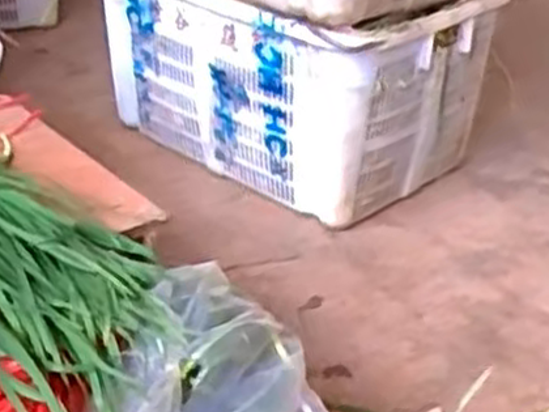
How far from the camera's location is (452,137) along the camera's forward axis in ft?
5.616

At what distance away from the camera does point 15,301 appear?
87.9cm

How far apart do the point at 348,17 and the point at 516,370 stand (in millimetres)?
556

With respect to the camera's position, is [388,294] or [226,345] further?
[388,294]

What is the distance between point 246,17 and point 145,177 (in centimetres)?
39.0

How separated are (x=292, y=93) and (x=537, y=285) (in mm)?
503

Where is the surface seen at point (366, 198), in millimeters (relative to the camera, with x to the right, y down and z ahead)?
(158, -13, 1579)

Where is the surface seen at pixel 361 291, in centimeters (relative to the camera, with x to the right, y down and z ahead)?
(13.6, 13.3, 144.2)

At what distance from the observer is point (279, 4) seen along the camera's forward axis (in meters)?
1.373

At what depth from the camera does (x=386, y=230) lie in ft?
5.249

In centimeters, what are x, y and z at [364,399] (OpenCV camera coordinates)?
(12.1, 26.0, 123.7)

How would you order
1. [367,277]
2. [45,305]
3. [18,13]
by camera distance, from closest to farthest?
[45,305], [367,277], [18,13]

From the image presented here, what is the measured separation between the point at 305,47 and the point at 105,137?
0.519 metres

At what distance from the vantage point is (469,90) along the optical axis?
168.7 centimetres

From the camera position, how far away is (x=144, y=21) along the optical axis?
1.579 m

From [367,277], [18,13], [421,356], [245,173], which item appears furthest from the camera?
[18,13]

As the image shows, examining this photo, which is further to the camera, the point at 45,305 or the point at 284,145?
the point at 284,145

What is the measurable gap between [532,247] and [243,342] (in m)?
0.826

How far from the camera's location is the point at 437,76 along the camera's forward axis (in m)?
1.542

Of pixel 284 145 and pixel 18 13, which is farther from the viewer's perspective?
pixel 18 13

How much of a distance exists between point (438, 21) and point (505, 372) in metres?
0.543

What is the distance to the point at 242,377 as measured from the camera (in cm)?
89.1

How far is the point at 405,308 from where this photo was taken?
4.590 feet
